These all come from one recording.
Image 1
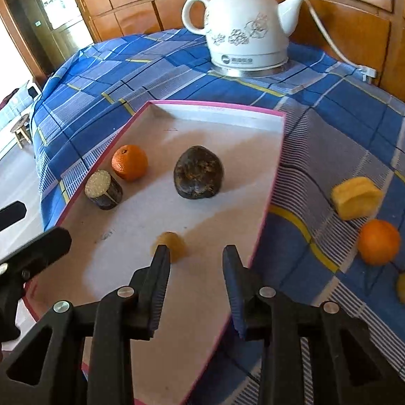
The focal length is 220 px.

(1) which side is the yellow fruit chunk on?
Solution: right
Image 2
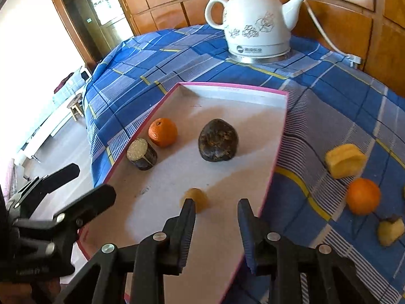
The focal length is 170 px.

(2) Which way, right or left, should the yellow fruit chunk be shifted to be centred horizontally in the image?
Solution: left
